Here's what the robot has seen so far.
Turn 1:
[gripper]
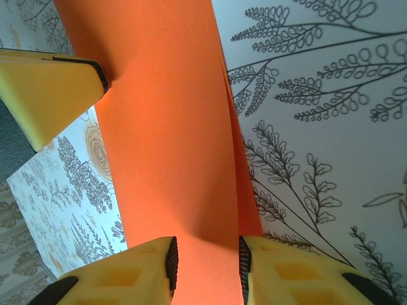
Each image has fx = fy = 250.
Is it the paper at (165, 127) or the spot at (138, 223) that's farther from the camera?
The spot at (138, 223).
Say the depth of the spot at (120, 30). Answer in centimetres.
Approx. 10.7 cm.
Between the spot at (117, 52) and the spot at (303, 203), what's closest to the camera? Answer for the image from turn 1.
The spot at (303, 203).
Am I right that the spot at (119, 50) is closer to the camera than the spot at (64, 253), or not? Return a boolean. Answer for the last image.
True
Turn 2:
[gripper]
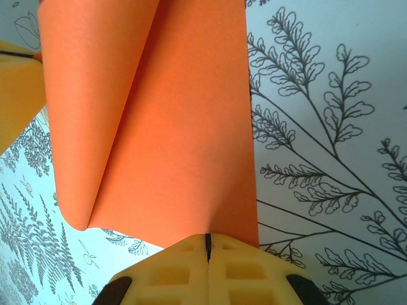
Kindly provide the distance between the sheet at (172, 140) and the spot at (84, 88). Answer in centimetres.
Approx. 3.3 cm.
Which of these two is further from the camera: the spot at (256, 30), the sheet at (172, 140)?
The sheet at (172, 140).
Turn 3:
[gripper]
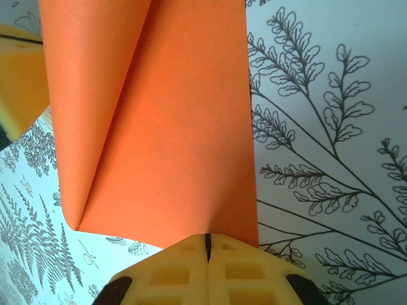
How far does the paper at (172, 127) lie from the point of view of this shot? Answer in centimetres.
Approx. 8.8 cm.
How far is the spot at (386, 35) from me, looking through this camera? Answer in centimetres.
Approx. 5.2 cm.
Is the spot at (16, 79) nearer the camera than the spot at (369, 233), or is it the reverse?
The spot at (369, 233).
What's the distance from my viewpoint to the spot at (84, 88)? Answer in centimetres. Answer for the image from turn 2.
Approx. 7.8 cm.
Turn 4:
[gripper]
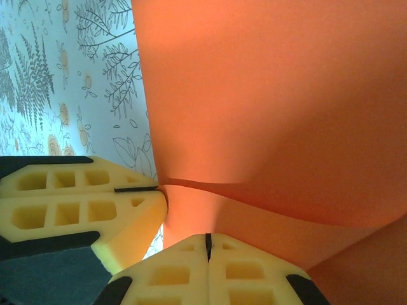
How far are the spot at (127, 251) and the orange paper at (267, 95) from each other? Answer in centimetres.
Approx. 7.8 cm.
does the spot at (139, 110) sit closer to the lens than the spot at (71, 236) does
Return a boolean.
False
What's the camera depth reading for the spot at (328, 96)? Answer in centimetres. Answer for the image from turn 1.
Approx. 6.3 cm.
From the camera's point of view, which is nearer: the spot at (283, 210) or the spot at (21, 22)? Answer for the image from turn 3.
The spot at (283, 210).
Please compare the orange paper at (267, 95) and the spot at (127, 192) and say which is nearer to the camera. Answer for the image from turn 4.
The orange paper at (267, 95).
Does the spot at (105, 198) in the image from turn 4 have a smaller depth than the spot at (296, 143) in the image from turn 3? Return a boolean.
False
